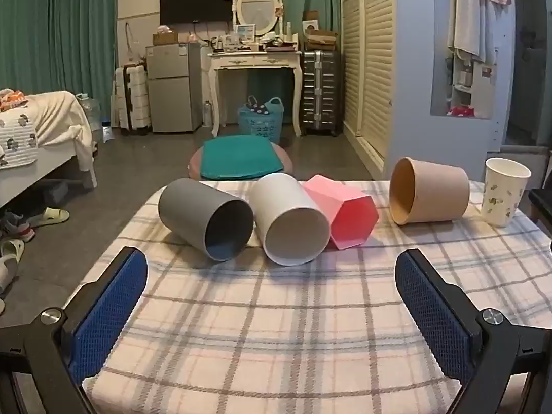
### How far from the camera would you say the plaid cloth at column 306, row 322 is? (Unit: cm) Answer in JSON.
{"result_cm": 24.1}

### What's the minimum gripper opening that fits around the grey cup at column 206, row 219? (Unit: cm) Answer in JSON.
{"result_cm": 6.6}

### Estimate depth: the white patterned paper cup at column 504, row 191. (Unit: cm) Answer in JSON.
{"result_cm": 32.5}

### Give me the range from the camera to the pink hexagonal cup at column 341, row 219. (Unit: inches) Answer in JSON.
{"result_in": 12.8}

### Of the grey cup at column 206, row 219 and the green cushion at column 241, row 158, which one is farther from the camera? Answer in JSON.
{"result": "green cushion"}

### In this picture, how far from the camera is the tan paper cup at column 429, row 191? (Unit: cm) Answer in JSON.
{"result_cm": 33.6}

